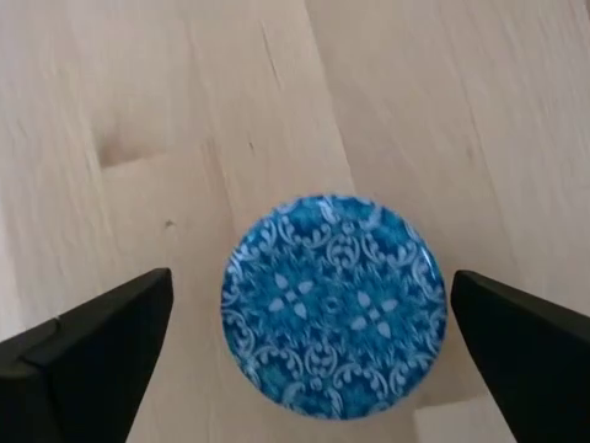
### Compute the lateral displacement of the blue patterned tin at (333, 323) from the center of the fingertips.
About 0.3 centimetres to the right, I think.

